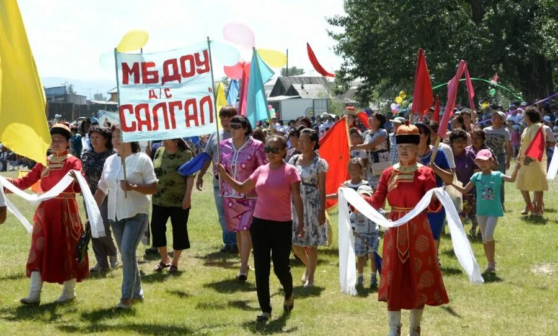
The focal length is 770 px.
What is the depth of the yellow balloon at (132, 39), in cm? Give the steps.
Endpoints: (117, 45), (148, 38)
Physical size ≈ 32.3 cm
Size in the image = √((148 − 117)² + (45 − 38)²) = 32 px
Distance = focal length × physical size ÷ size in the image = 770 × 32.3 ÷ 32 = 777.2 cm
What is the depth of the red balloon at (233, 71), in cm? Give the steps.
Endpoints: (223, 68), (243, 68)
Physical size ≈ 33.2 cm
Size in the image = 243 − 223 = 20 px
Distance = focal length × physical size ÷ size in the image = 770 × 33.2 ÷ 20 = 1278.2 cm
